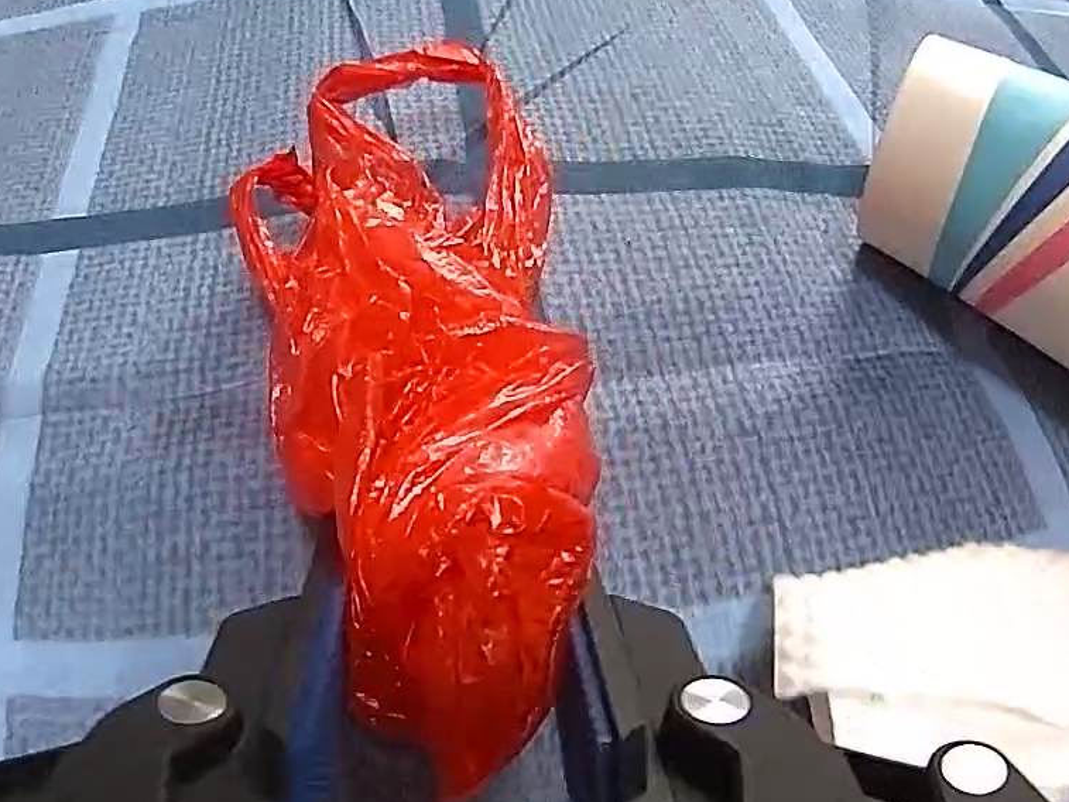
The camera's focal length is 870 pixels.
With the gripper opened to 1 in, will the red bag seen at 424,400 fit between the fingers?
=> Nope.
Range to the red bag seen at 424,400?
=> 11.4 cm.
